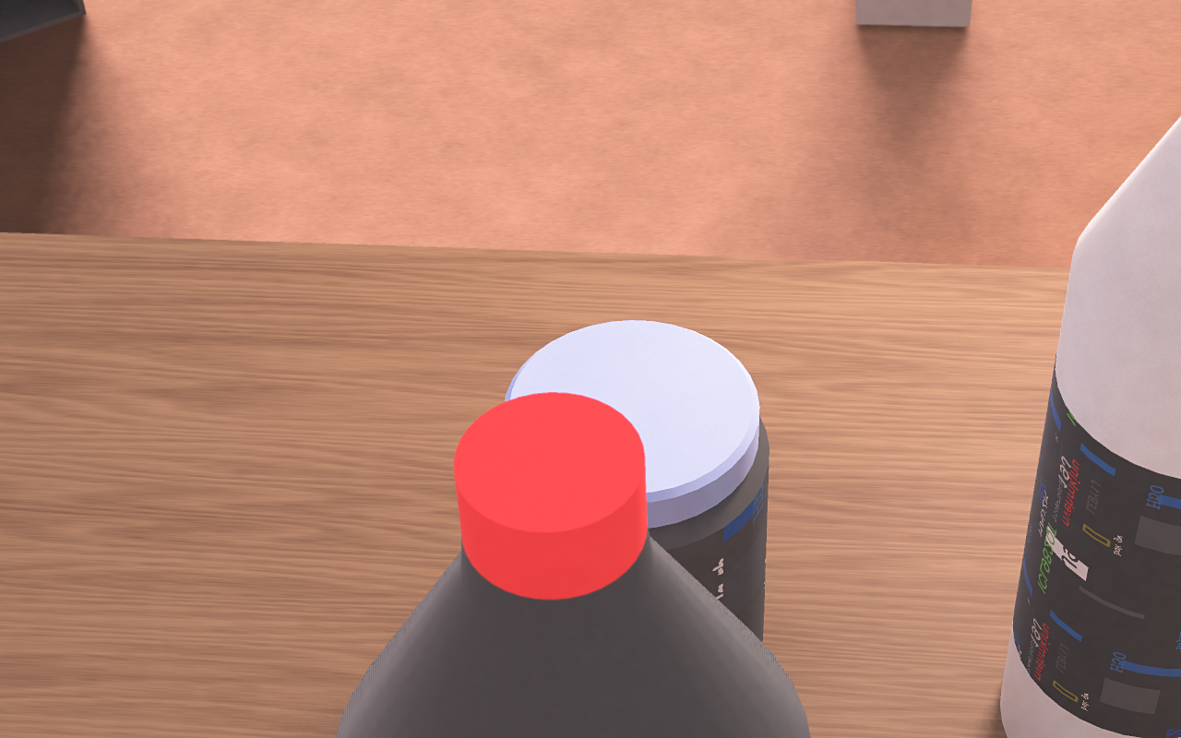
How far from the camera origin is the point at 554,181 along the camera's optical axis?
2.145m

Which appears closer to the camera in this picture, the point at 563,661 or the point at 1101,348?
the point at 563,661

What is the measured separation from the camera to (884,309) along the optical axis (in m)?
0.803

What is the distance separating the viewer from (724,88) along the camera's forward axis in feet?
7.372

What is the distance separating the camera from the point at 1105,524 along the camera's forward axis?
1.835ft

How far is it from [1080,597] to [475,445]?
0.992 ft

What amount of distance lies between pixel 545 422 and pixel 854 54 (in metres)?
2.002

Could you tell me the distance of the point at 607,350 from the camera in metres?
0.635

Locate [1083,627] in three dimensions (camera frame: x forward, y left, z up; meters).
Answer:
(0.590, -0.139, -0.073)

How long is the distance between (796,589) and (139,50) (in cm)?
178.2

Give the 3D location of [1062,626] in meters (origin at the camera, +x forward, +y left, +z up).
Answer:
(0.598, -0.135, -0.074)

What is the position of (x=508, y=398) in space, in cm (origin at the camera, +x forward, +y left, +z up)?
(62.2, 2.4, -0.9)

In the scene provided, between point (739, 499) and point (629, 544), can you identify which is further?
point (739, 499)

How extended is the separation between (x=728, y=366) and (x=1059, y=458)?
0.108m

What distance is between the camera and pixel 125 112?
7.403 feet

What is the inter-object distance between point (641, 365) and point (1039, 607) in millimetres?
136

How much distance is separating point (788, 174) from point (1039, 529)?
1.565 metres

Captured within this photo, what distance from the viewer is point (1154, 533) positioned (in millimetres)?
551

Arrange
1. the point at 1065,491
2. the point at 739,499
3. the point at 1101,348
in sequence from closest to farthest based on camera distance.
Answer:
the point at 1101,348 → the point at 1065,491 → the point at 739,499

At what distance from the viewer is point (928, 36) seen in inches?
90.56

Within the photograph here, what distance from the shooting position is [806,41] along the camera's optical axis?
2.303 meters

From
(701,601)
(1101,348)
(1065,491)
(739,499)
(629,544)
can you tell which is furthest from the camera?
(739,499)
